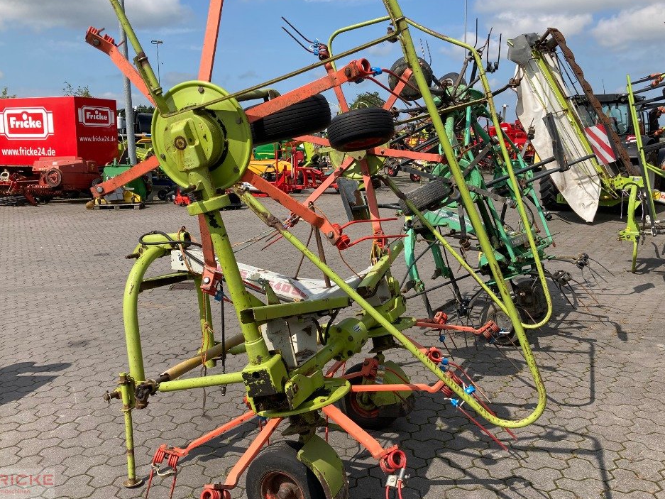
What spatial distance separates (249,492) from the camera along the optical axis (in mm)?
2987

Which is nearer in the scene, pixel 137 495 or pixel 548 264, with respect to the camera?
pixel 137 495

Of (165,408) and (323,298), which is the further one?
(165,408)

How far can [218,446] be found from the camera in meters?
3.92

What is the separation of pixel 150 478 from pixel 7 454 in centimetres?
146

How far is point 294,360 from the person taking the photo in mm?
2991

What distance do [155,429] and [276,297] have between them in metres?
1.70

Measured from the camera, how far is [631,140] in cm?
1306

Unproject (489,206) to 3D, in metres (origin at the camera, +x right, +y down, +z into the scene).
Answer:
(1.49, -0.41, 5.44)

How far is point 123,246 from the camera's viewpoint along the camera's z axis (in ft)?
37.8

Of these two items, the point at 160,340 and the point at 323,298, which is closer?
the point at 323,298

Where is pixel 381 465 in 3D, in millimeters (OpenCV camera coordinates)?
(221, 974, 2594)

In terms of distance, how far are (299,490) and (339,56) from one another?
6.90ft

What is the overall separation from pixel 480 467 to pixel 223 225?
2.15 metres

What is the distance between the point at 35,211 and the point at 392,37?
57.0ft

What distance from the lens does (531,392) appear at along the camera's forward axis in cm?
450

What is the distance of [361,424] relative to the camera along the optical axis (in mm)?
3990

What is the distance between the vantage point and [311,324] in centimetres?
327

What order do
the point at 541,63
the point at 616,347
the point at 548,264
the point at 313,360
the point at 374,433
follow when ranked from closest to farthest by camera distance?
1. the point at 313,360
2. the point at 374,433
3. the point at 616,347
4. the point at 541,63
5. the point at 548,264

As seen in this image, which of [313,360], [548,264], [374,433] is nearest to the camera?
[313,360]

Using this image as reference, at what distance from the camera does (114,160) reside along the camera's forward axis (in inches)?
784

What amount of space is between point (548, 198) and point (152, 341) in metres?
11.0

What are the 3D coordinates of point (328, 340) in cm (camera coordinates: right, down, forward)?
(-2, 55, 348)
